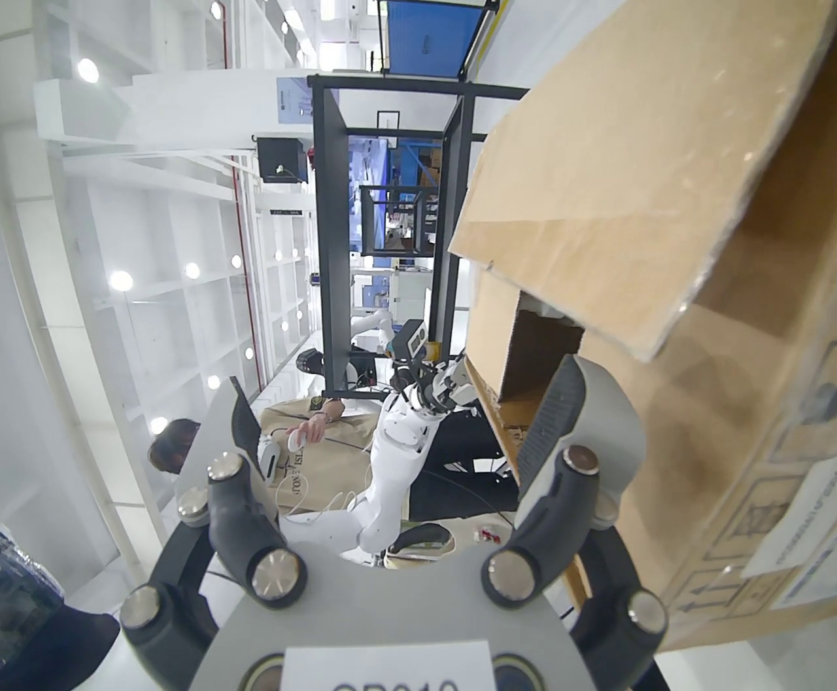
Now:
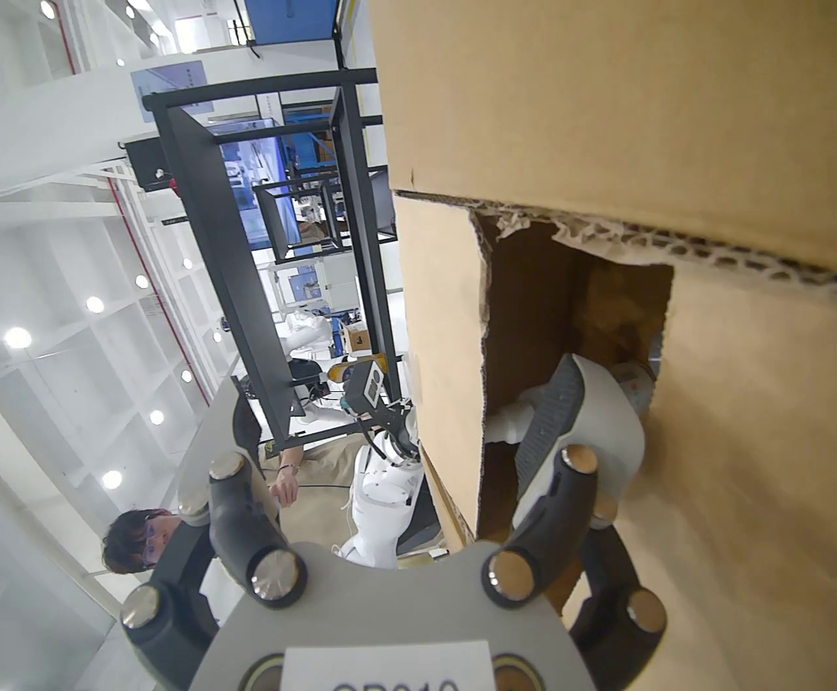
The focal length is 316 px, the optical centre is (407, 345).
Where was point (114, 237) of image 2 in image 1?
[224, 218]
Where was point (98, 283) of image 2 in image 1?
[200, 253]
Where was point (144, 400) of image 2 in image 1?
[208, 365]
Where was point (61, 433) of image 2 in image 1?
[132, 370]
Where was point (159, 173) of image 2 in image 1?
[280, 168]
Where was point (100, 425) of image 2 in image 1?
[166, 373]
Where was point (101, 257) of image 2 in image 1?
[209, 233]
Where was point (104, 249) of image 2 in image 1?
[214, 227]
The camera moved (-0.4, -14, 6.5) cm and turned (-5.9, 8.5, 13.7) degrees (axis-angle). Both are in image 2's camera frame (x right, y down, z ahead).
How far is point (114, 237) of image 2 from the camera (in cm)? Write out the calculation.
Match in image 1: (224, 218)
Lens distortion: too large to triangulate
Depth by eye ≈ 412.6 cm
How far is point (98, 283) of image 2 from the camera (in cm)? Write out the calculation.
Match in image 1: (200, 253)
Lens distortion: too large to triangulate
Depth by eye ≈ 381.0 cm
